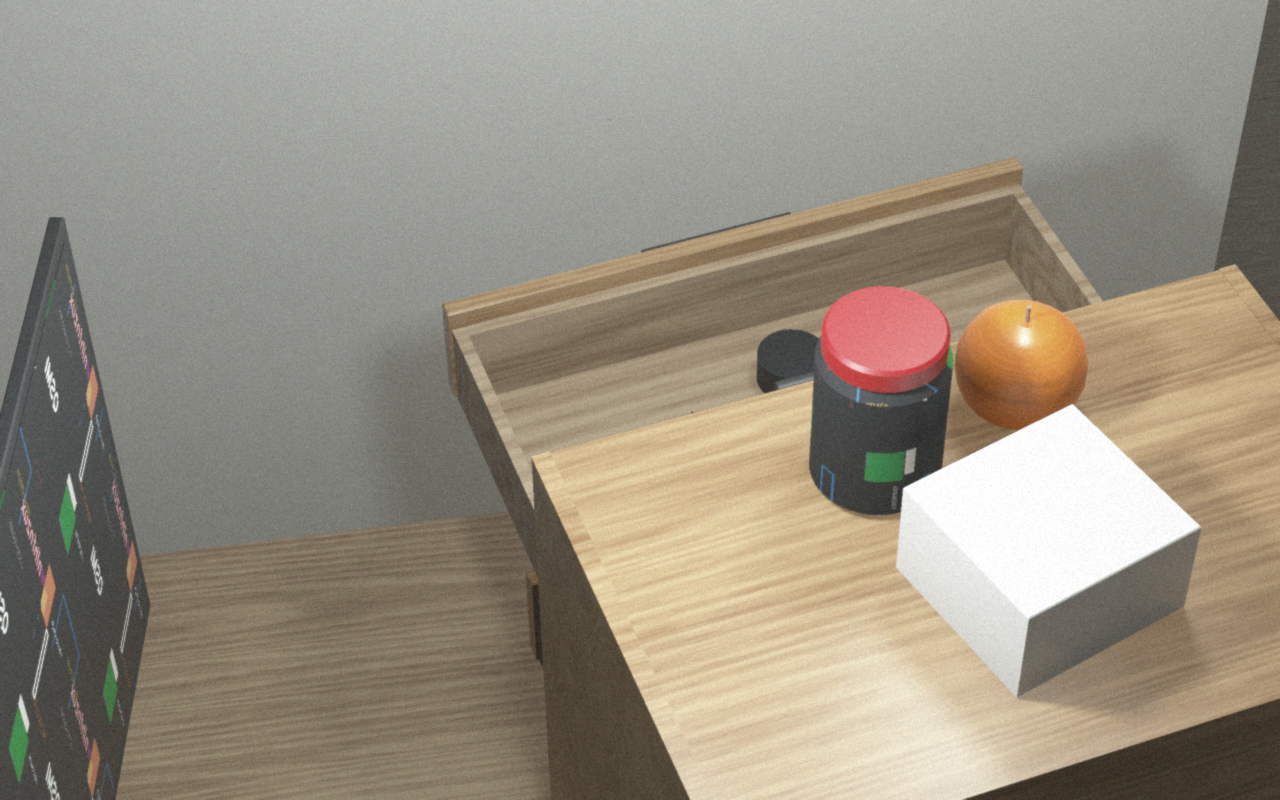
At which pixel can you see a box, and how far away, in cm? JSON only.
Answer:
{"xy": [1046, 548], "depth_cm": 124.5}

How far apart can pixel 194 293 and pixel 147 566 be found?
0.32 metres

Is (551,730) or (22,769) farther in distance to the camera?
(551,730)

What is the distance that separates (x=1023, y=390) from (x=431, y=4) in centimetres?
69.1

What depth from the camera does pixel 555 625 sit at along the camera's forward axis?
1428mm

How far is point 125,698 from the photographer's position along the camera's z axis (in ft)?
5.00

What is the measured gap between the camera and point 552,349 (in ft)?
5.34

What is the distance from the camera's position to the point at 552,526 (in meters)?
1.36

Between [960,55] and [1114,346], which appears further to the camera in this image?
[960,55]

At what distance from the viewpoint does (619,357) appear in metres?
1.65

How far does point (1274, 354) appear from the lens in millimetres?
1419

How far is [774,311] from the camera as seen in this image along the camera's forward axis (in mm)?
1675

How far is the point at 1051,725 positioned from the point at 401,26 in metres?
0.84

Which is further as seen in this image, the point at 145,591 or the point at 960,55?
the point at 960,55

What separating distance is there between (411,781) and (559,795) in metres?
0.14

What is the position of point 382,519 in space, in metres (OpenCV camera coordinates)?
(-0.220, 0.102, 2.248)

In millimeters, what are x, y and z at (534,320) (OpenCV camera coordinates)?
(-64, -49, 1604)

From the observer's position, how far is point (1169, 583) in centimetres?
127.2
